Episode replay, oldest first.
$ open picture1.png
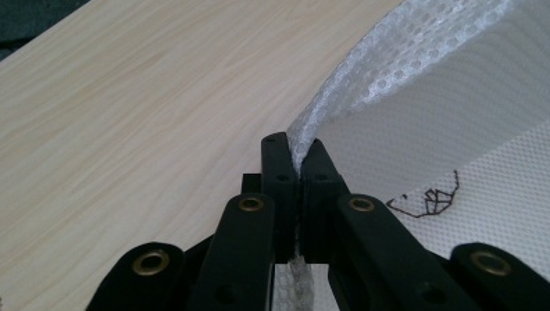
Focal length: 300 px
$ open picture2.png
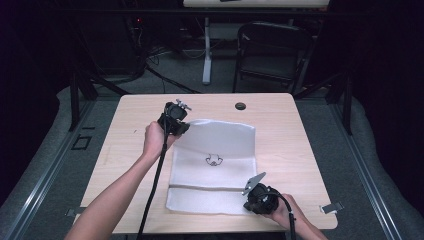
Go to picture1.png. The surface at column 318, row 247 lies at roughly 86 millimeters from the camera.
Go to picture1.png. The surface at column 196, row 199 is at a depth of 245 millimeters.
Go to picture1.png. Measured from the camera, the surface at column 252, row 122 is 261 millimeters away.
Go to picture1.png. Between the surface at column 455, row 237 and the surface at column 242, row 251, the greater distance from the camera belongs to the surface at column 455, row 237.
